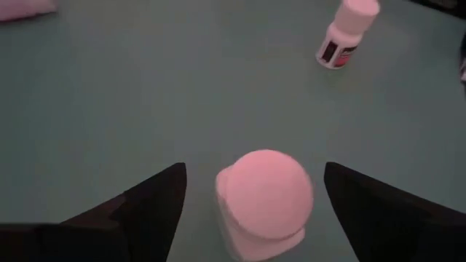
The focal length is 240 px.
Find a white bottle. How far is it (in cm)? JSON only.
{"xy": [358, 11], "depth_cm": 20.5}
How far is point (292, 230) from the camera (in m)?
0.105
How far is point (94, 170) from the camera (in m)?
0.183
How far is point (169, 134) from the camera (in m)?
0.203
